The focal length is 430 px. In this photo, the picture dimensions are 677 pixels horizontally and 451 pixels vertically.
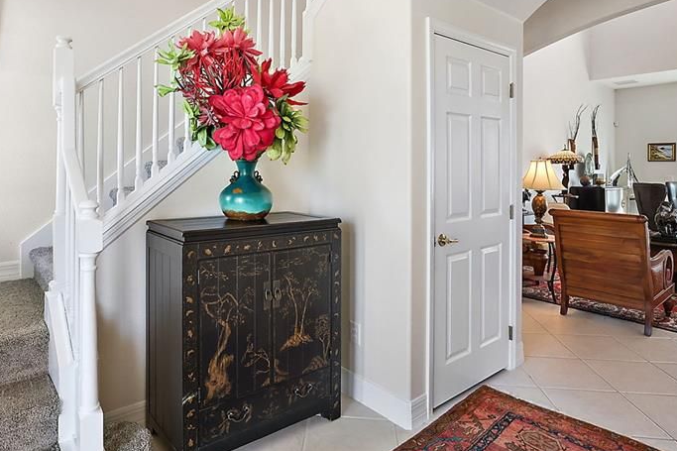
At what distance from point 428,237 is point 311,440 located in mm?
1138

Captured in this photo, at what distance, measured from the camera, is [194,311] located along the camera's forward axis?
1.77 meters

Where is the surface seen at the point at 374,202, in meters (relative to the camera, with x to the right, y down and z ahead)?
(0.19, -0.13, 2.35)

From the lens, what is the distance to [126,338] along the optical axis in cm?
211

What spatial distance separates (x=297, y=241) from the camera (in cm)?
207

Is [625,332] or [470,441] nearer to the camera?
[470,441]

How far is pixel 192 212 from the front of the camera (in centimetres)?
227

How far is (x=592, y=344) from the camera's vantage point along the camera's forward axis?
3437 mm

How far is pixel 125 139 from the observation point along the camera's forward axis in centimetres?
283

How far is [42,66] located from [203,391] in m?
2.27

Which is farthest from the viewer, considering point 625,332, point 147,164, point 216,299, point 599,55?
point 599,55

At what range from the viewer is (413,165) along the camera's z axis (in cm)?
216

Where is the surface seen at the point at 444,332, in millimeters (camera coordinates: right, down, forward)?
(567, 569, 2450)

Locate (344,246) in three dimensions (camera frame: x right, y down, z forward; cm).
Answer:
(3, 11, 255)

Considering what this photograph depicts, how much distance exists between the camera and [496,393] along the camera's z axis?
2662 millimetres

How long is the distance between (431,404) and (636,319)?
262 cm

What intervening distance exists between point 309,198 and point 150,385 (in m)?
1.35

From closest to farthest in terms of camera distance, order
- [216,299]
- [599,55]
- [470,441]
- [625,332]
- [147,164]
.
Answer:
[216,299] → [470,441] → [147,164] → [625,332] → [599,55]

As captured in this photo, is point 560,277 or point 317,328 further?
point 560,277

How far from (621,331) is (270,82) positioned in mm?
3504

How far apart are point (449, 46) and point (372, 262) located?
125 centimetres

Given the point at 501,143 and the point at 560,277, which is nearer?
the point at 501,143

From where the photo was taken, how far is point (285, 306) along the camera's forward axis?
2.05 m
